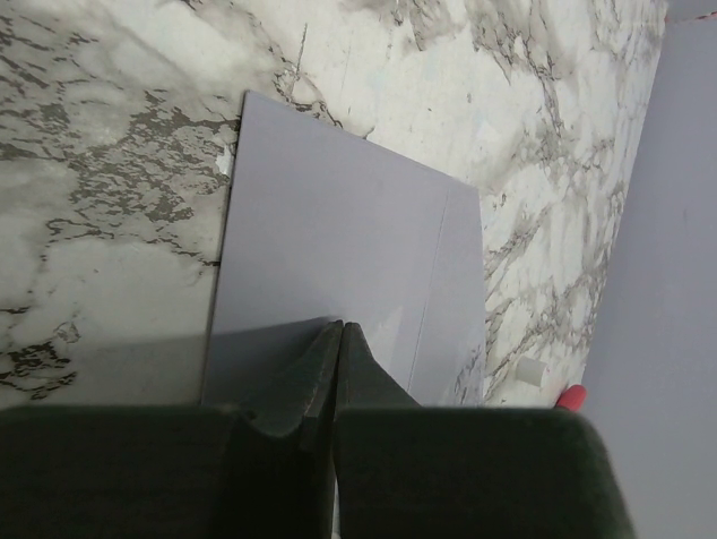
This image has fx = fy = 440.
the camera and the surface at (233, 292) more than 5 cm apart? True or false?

true

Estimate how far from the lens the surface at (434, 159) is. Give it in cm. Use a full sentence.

From where the picture was taken, the surface at (434, 159) is about 18.5 cm away.

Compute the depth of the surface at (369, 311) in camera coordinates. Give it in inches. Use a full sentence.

In this image, the depth of the surface at (369, 311) is roughly 6.6 in.

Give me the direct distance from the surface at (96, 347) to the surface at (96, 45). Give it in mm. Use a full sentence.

The direct distance between the surface at (96, 347) and the surface at (96, 45) works out to 59 mm.

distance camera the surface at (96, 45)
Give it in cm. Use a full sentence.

Along the camera's viewing axis, the surface at (96, 45) is 8.2 cm out.

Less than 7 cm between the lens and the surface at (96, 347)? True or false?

false

